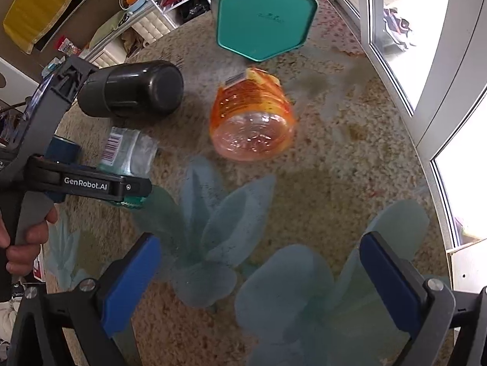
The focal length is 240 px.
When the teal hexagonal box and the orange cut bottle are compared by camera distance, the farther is the teal hexagonal box.
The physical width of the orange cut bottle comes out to 6.5 centimetres.
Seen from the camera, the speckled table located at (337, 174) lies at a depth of 18.9 centimetres.
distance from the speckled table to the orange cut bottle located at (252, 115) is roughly 8.5 centimetres
